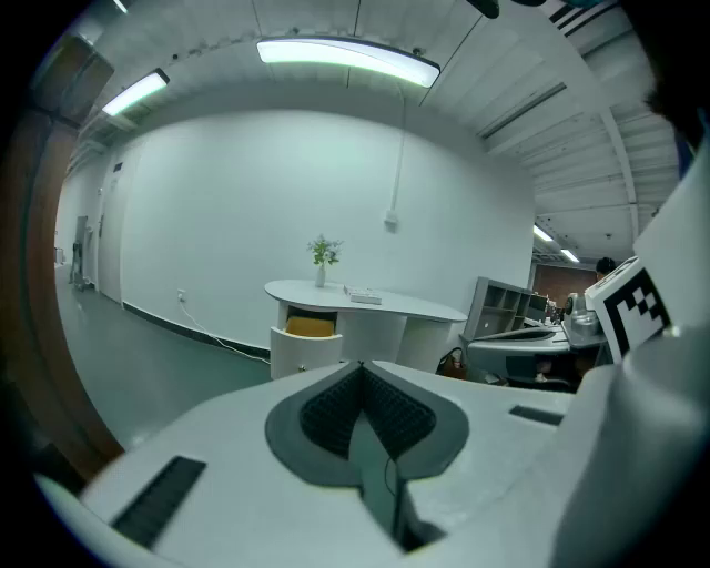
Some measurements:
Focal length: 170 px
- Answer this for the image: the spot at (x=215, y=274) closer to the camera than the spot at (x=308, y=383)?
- No.
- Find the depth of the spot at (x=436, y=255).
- 1.4 metres.
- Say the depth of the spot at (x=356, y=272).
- 1.3 metres.
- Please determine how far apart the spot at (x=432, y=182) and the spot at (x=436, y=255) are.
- 0.7 metres.
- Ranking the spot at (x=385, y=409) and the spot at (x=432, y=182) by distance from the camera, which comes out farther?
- The spot at (x=432, y=182).
